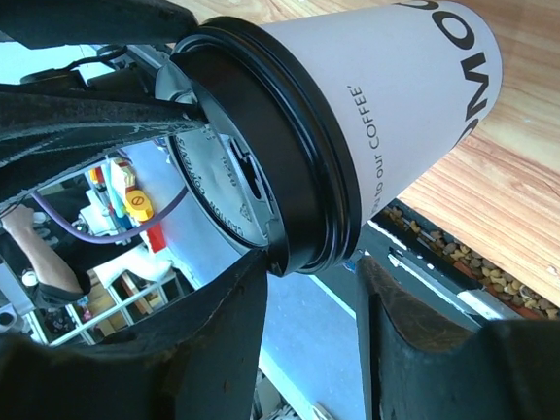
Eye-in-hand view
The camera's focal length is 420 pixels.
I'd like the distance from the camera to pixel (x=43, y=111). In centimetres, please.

10.8 cm or so.

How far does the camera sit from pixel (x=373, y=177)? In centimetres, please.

Its depth is about 12.0 cm.

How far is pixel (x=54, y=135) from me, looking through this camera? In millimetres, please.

I'd estimate 122 mm.

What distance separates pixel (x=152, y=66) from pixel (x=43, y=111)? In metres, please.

Close to 0.444 m.

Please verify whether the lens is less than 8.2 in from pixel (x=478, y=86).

yes

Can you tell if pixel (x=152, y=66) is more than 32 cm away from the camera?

yes

